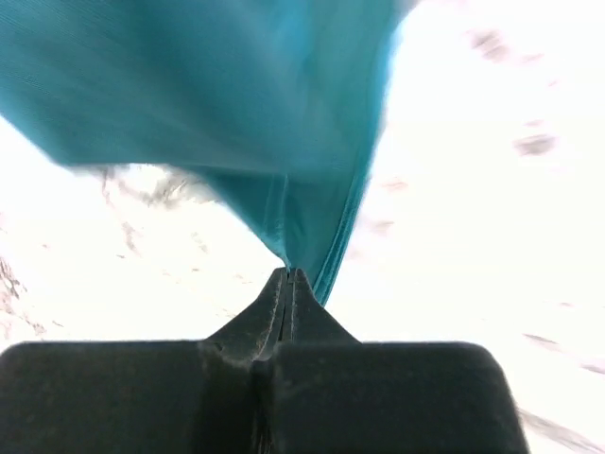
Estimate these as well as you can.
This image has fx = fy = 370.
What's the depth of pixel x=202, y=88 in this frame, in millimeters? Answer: Somewhere near 225 millimeters.
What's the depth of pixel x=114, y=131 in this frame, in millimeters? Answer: Somewhere near 229 millimeters.
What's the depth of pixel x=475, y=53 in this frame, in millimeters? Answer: Somewhere near 210 millimeters.
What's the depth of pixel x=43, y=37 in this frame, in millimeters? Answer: Somewhere near 207 millimeters.
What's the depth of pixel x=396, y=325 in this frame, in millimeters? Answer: Somewhere near 234 millimeters.
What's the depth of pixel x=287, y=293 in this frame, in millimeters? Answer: Somewhere near 115 millimeters.
